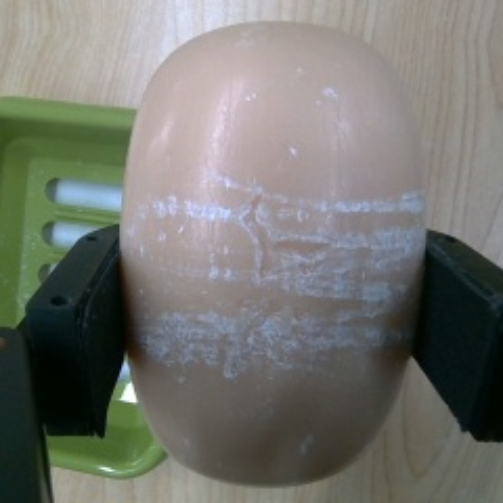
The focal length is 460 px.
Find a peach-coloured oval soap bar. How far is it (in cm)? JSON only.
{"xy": [271, 244], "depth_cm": 6.9}
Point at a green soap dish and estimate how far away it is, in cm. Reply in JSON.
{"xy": [34, 147], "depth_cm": 17.7}
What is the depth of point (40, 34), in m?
0.185
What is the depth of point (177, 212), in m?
0.071
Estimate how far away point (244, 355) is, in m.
0.073
